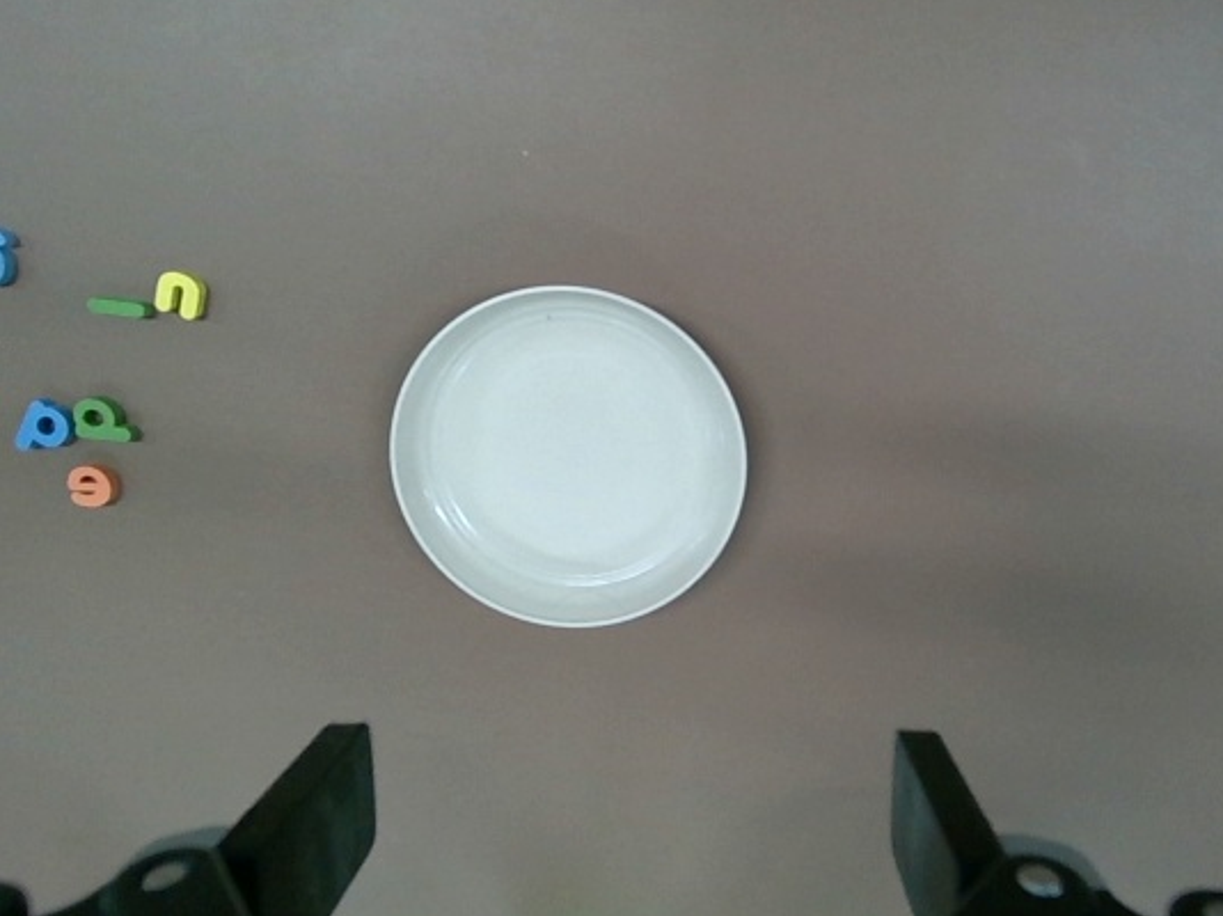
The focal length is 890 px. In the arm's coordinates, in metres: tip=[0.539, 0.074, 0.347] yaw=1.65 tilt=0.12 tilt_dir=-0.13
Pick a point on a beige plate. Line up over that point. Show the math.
Beige plate: at (569, 456)
Where the gripper would land: (689, 390)
Offset right in the image ≈ -0.070 m
Offset up in the image ≈ -0.041 m
Image right, in the arm's axes = (cos(yaw), sin(yaw)) = (cos(1.65), sin(1.65)) = (-0.079, 0.997)
Image up, in the arm's axes = (-sin(yaw), cos(yaw)) = (-0.997, -0.079)
Move = offset right · image right + offset up · image up = -0.070 · (-0.079, 0.997) + (-0.041) · (-0.997, -0.079) = (0.046, -0.067) m
Goal = tip + move = (0.539, 0.074) + (0.046, -0.067) = (0.585, 0.007) m
Length of the move = √(0.046² + (-0.067)²) = 0.081 m
Already lined up (within 0.02 m)? 0.081 ≥ 0.02, so no
